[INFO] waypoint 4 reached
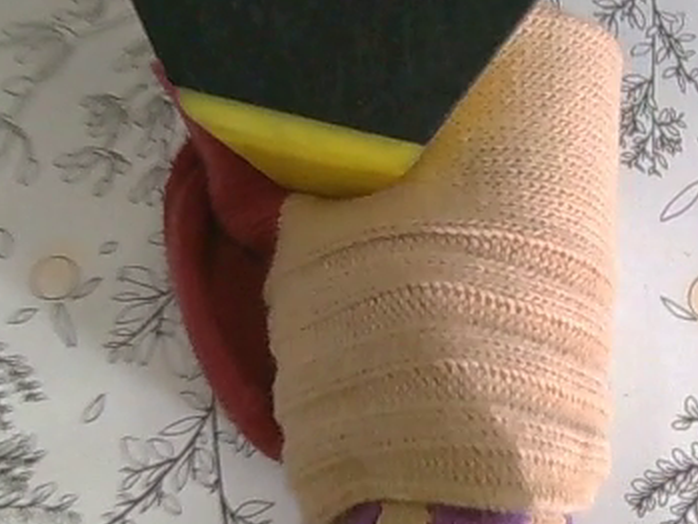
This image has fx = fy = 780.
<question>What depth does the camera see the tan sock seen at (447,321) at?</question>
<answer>10.6 centimeters</answer>
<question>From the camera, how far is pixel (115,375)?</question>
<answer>15.6 centimeters</answer>
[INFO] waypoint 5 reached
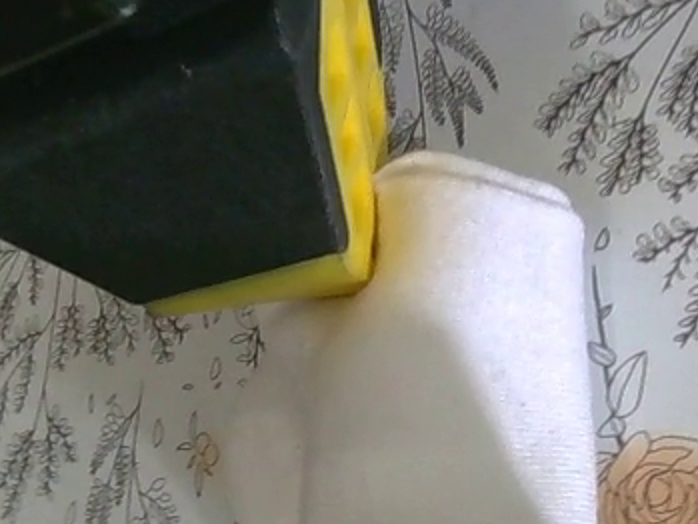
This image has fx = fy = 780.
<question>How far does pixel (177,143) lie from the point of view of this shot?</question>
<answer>9.3 centimeters</answer>
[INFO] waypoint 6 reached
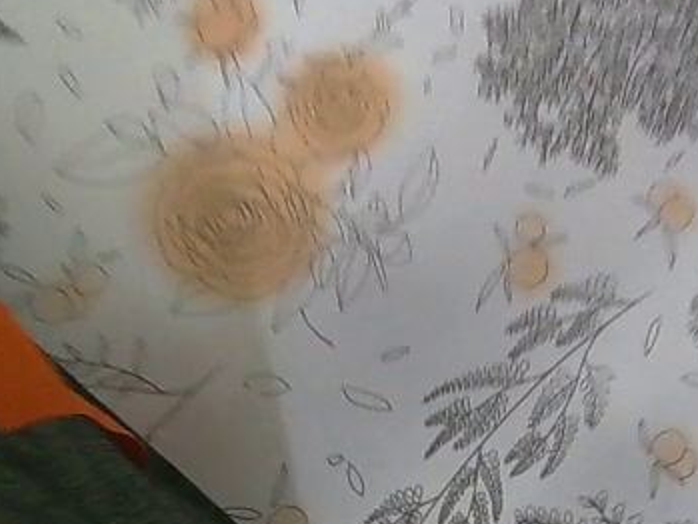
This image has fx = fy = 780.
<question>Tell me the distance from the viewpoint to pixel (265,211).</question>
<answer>20.6 centimeters</answer>
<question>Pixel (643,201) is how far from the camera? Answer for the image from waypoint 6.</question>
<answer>21.4 centimeters</answer>
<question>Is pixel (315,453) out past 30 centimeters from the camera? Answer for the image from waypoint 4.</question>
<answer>no</answer>
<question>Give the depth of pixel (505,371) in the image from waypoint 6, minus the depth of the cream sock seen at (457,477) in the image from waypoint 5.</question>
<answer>8.8 centimeters</answer>
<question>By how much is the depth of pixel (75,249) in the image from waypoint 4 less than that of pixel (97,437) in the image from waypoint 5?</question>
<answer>4.7 centimeters</answer>
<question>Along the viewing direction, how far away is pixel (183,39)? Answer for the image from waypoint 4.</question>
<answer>10.4 centimeters</answer>
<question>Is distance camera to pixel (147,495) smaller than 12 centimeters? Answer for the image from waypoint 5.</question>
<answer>no</answer>
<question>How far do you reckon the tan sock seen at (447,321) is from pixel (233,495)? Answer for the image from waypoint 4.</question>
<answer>6.5 centimeters</answer>
